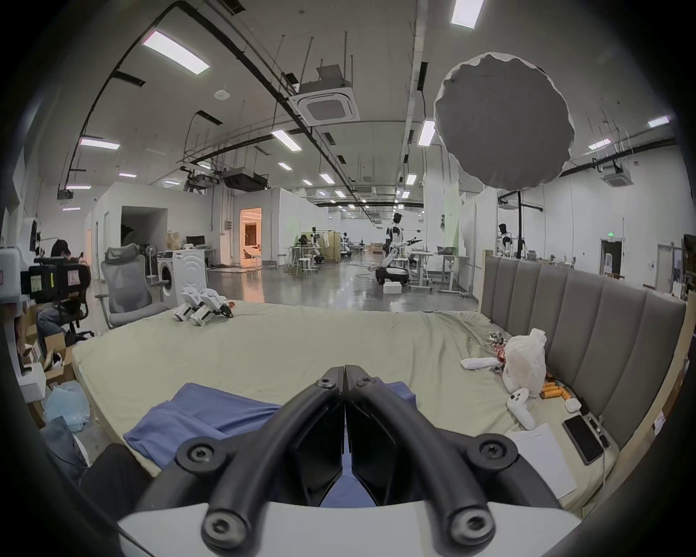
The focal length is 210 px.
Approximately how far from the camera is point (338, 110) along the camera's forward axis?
9.196 feet

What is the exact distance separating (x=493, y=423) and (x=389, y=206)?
7501mm

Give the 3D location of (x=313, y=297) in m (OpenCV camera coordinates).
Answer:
(-0.600, 0.312, 3.538)

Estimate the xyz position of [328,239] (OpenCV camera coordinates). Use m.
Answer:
(-0.689, -1.428, 7.242)

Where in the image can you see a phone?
[582, 438]

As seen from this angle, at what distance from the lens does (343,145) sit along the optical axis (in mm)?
6798

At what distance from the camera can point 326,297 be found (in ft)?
11.413

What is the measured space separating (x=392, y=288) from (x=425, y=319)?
2605 millimetres

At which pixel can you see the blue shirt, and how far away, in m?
(211,413), 0.355 m

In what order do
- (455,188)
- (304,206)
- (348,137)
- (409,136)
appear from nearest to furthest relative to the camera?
(455,188), (409,136), (348,137), (304,206)

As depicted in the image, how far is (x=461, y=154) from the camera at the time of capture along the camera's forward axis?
97.3cm

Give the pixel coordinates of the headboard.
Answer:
(587, 331)

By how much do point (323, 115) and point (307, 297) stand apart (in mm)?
3335

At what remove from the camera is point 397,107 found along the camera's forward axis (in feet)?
14.840

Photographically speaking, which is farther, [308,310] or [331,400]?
[308,310]

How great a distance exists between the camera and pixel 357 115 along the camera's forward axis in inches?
117.11

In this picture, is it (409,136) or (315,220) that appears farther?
(315,220)

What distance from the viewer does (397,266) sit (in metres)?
4.482

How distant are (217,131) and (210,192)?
2.456 meters

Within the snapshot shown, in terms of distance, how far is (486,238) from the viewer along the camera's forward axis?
8.268 feet

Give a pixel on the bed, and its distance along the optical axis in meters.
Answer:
(301, 347), 0.750 meters
